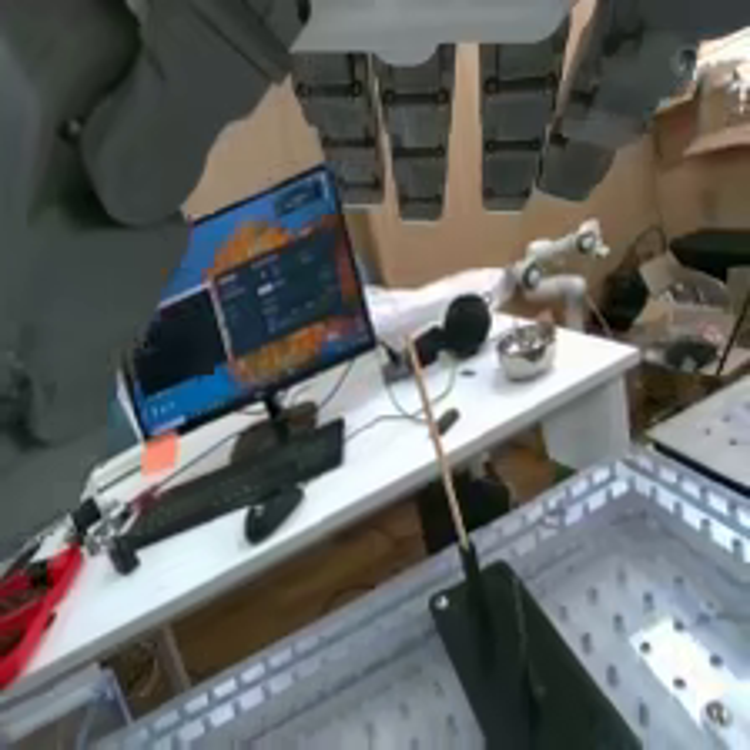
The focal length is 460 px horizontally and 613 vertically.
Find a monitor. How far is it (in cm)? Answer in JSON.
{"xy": [262, 299], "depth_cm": 100.7}
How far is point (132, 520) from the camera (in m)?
0.97
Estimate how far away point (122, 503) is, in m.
1.07
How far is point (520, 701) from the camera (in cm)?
27.2
